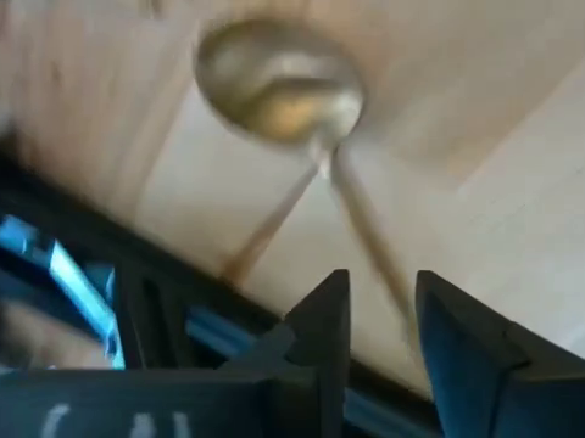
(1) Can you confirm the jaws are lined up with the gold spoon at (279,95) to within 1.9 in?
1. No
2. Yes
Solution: 1
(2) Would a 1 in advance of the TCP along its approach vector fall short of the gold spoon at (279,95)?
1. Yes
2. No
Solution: 1
